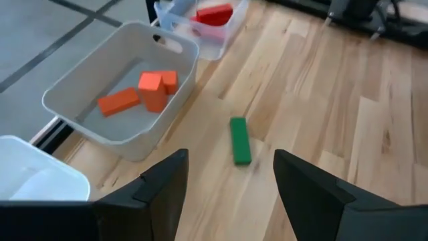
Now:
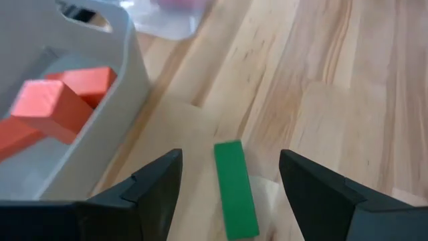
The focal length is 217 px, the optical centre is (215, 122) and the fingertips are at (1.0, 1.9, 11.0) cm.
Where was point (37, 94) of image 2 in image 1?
[149, 79]
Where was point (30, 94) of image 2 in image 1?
[146, 78]
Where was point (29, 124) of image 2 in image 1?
[138, 94]
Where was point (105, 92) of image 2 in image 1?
[176, 85]
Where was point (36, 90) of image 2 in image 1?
[149, 77]
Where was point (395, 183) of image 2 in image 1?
[324, 148]
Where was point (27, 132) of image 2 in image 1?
[135, 98]
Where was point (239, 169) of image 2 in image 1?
[244, 131]
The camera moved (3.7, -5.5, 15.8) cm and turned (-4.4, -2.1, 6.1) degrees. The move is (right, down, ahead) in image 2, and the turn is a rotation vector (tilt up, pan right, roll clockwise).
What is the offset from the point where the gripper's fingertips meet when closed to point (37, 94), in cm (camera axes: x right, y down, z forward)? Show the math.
Match in image 1: (149, 79)
Lens distortion: small
Corrected for the turn = (149, 79) rotated by (4.4, 2.1, -6.1) degrees = (151, 69)
Disparity in x = 151 - 37 = 114 px
Pixels from centre = 151 - 215 = -64 px
Depth = (focal length · move right - pixels from centre · move ahead) / disparity = (217 · 3.7 - (-64) · 15.8) / 114 = (802.9 - (-1011.2)) / 114 = 1814.1 / 114 = 15.9 cm
Right of the camera ≈ -13.2 cm
Down from the camera ≈ -2.1 cm
Offset = (right, down, depth) - fingertips = (-13.2, -2.1, 15.9) - (1.0, 1.9, 11.0) = (-14.2, -4.0, 4.9) cm
Between the fingers? no
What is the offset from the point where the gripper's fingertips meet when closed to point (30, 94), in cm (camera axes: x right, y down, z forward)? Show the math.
Match in image 1: (146, 78)
Lens distortion: small
Corrected for the turn = (146, 78) rotated by (4.4, 2.1, -6.1) degrees = (148, 68)
Disparity in x = 148 - 30 = 118 px
Pixels from centre = 148 - 215 = -67 px
Depth = (focal length · move right - pixels from centre · move ahead) / disparity = (217 · 3.7 - (-67) · 15.8) / 118 = (802.9 - (-1058.6)) / 118 = 1861.5 / 118 = 15.8 cm
Right of the camera ≈ -13.7 cm
Down from the camera ≈ -2.0 cm
Offset = (right, down, depth) - fingertips = (-13.7, -2.0, 15.8) - (1.0, 1.9, 11.0) = (-14.7, -3.9, 4.8) cm
Between the fingers? no
